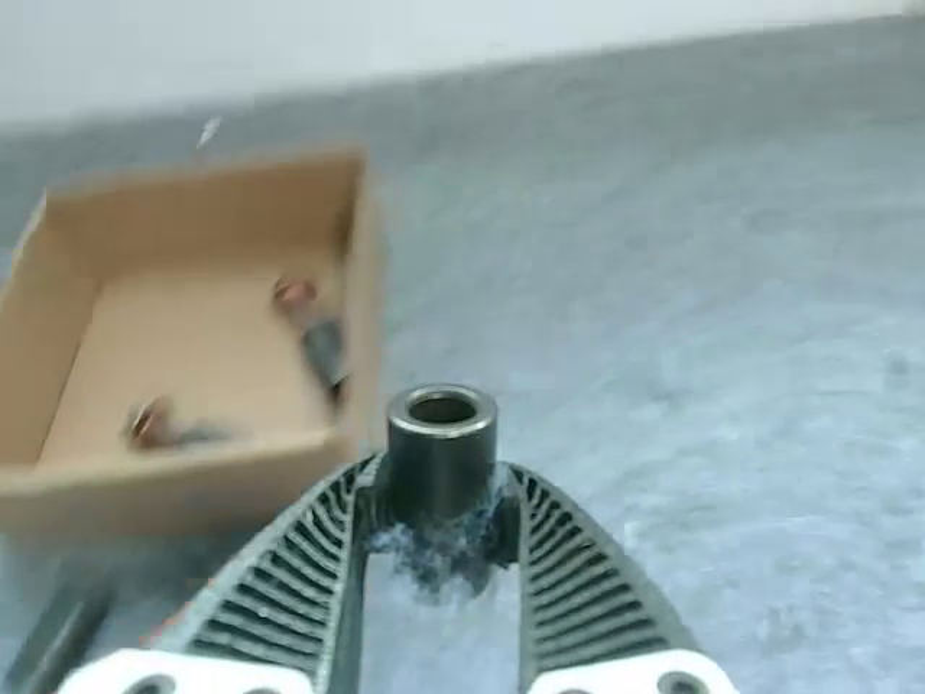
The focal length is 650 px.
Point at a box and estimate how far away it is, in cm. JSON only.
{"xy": [136, 300], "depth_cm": 33.3}
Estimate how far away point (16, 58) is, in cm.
40.5
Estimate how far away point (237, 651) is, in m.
0.077
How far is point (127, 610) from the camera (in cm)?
24.1
